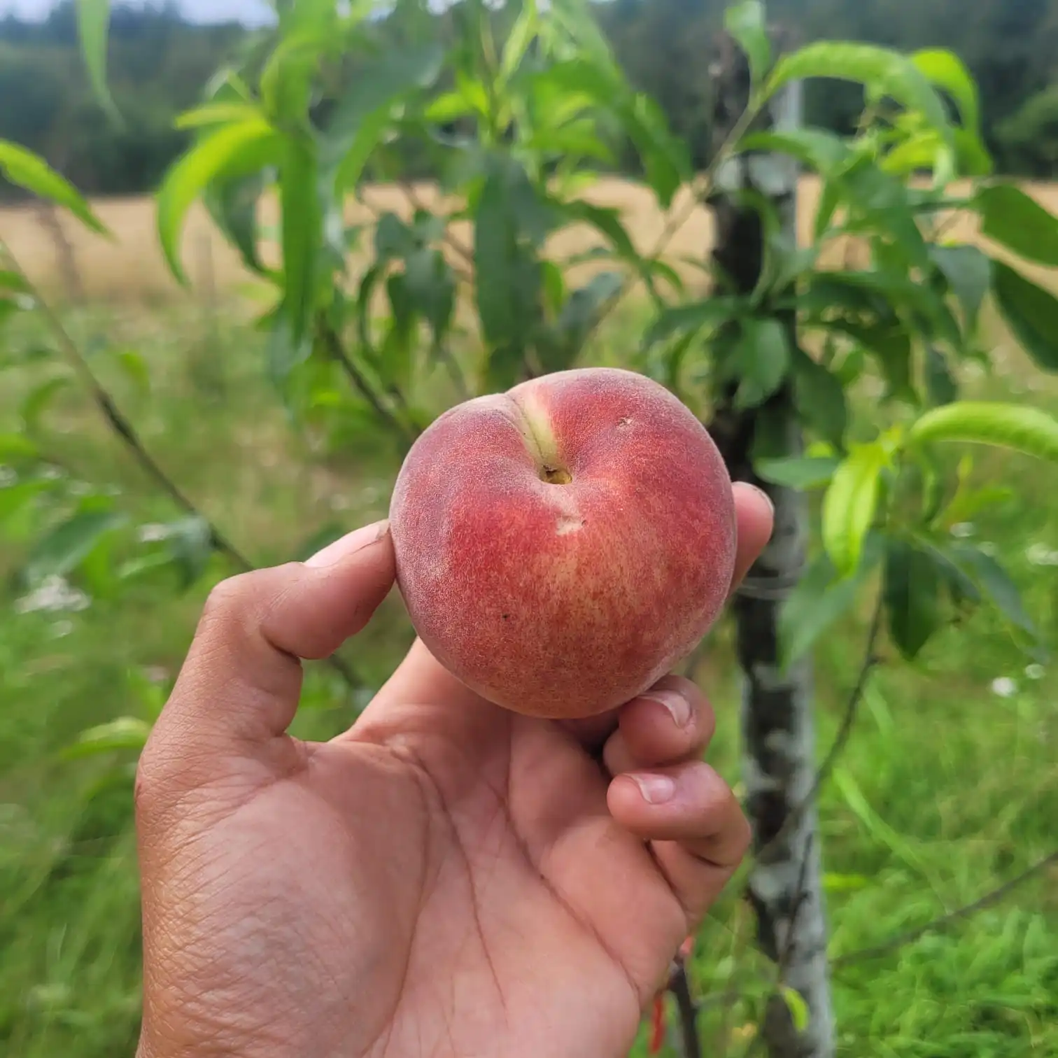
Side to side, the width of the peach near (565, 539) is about 6.7 cm.
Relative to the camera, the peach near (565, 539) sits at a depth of 24.3 cm.
